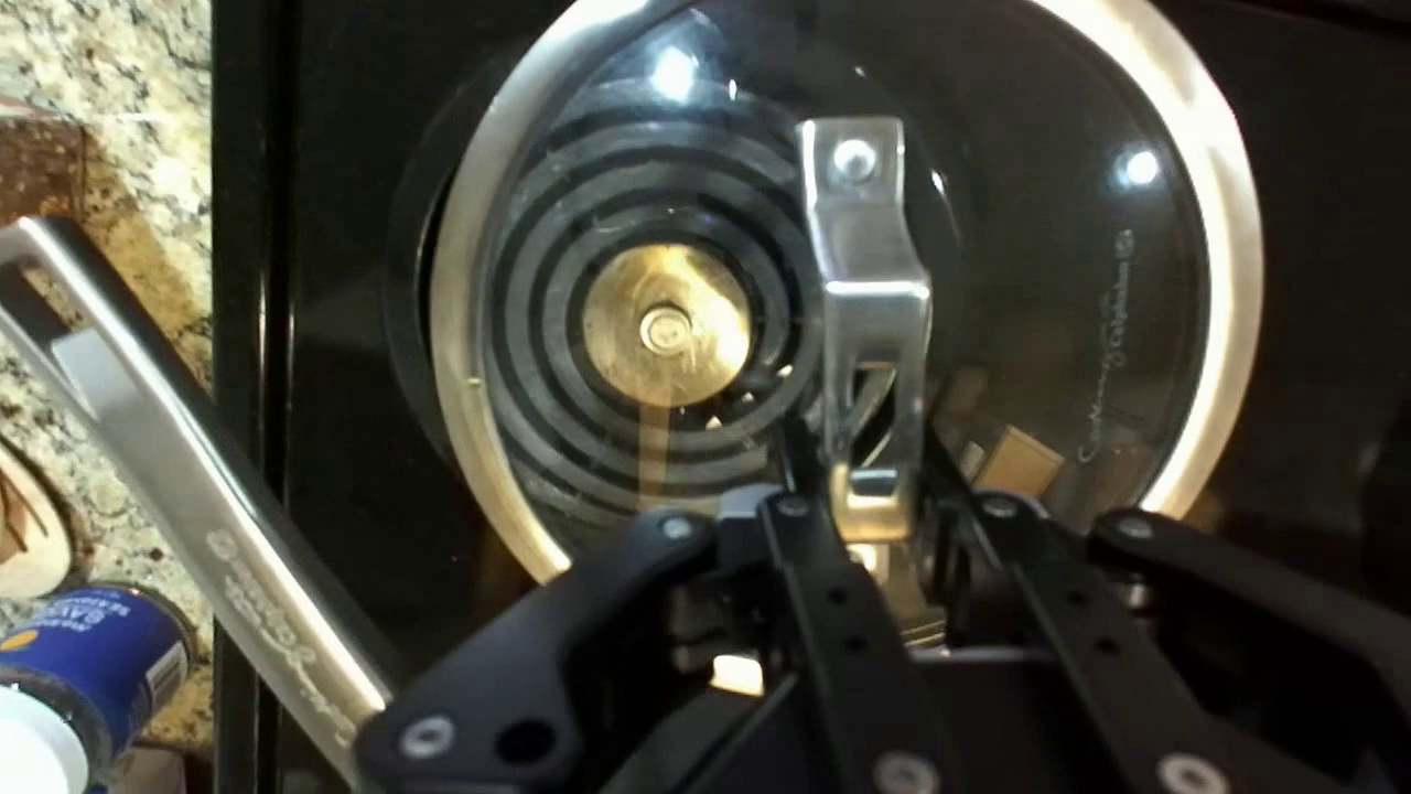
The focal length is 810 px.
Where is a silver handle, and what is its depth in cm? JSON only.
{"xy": [879, 313], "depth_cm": 13.8}
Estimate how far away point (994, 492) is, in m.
0.14
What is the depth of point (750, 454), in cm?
25.7
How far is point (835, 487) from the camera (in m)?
0.15
